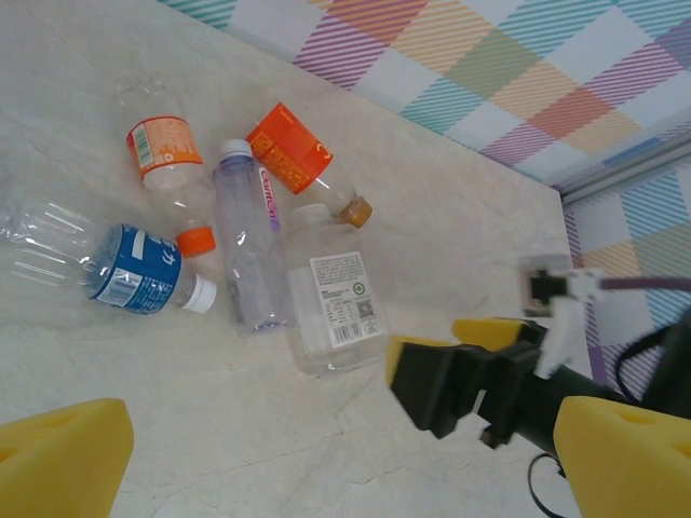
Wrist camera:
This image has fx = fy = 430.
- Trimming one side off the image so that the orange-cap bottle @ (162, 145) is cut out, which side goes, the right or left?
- left
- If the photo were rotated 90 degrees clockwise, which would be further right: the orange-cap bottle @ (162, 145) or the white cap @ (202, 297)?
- the orange-cap bottle
